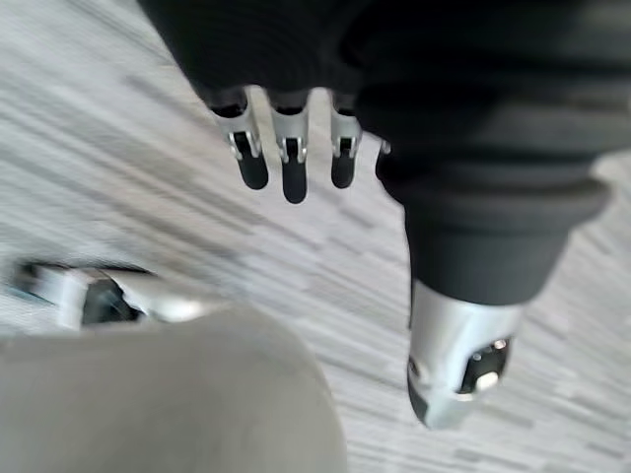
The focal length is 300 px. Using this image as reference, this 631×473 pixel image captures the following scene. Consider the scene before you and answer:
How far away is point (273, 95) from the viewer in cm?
9.9

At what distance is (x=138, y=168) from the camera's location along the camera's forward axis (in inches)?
20.36

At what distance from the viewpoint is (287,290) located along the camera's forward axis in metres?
0.624

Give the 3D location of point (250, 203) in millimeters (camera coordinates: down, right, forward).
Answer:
(-81, -148, 603)

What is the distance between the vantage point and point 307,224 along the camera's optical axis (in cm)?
65.4

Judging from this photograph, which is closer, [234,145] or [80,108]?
[234,145]

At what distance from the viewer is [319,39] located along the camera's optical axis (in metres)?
0.064

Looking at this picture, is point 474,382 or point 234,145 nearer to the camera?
point 474,382

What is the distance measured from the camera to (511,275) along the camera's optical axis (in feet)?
0.217

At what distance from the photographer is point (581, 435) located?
1053 mm

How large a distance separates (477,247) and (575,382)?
4.637 feet

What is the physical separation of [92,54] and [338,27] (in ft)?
2.122

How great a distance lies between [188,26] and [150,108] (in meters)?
0.570

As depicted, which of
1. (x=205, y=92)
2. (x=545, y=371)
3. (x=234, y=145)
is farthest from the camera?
(x=545, y=371)

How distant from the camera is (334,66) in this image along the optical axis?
0.068m

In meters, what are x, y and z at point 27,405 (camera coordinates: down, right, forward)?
(0.078, -0.142, 0.140)

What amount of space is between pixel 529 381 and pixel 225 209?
3.459ft

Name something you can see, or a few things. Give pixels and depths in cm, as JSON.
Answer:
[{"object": "carpet", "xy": [108, 159], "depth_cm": 50.0}]
